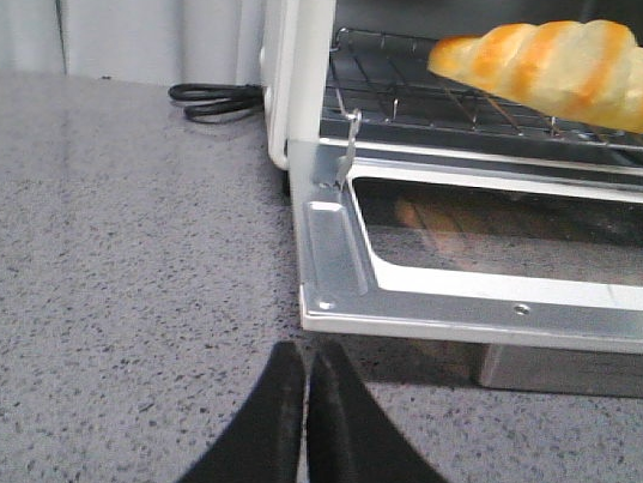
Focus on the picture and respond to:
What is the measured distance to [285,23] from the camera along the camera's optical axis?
0.303m

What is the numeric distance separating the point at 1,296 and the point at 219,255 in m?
0.098

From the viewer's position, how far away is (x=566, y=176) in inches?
14.07

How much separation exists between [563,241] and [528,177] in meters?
0.046

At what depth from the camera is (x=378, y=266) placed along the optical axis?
240 millimetres

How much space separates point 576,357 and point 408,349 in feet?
0.210

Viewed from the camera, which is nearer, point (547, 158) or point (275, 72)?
point (275, 72)

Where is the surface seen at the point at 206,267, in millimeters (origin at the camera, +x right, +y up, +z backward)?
(-56, -13, -289)

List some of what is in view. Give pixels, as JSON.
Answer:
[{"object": "black cable", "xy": [216, 101]}]

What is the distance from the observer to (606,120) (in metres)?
0.318

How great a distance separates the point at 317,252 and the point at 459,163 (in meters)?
0.148

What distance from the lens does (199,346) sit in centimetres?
23.7

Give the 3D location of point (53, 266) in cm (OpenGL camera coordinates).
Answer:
(-12.4, -1.2, -27.4)

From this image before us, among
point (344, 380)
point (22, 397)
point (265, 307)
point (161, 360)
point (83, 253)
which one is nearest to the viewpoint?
point (344, 380)

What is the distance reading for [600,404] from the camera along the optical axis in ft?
0.777

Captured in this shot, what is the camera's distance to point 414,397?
0.745ft

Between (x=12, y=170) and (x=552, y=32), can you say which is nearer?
(x=552, y=32)

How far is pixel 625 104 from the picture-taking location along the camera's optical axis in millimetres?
307
